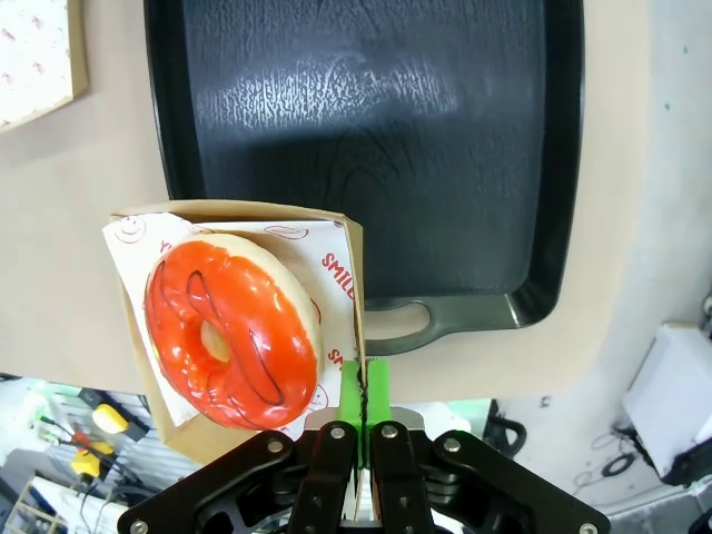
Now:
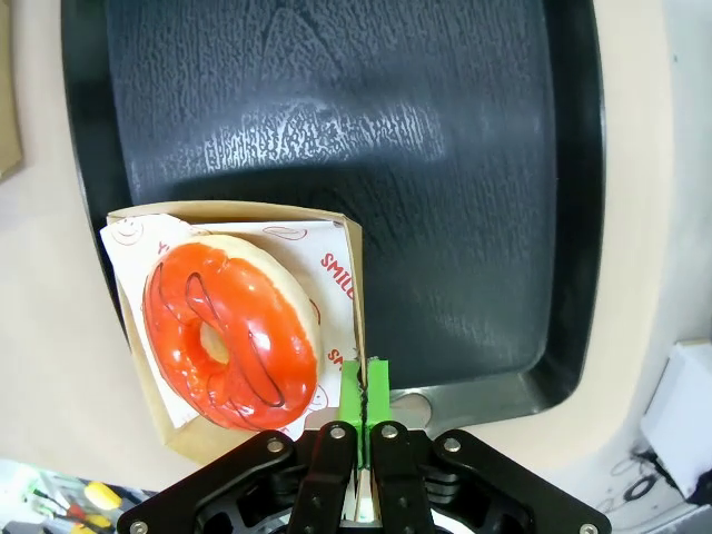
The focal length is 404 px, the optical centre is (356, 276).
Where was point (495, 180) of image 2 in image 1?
[494, 129]
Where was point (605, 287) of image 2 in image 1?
[582, 229]
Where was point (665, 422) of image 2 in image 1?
[647, 399]
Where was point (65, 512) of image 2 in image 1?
[70, 438]
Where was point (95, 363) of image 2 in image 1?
hidden
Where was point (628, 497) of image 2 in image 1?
[605, 473]
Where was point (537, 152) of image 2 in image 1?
[529, 111]
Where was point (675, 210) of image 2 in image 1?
[673, 195]
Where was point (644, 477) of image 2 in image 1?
[623, 455]
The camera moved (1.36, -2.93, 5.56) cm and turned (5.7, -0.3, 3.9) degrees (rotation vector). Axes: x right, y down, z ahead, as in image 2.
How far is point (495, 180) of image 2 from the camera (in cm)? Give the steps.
Same point in image 1: (494, 129)
Lens distortion: too large to triangulate
Estimated depth ≈ 21.1 cm
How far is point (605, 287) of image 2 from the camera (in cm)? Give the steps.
Same point in image 1: (582, 229)
Lens distortion: too large to triangulate
Estimated depth ≈ 24.2 cm
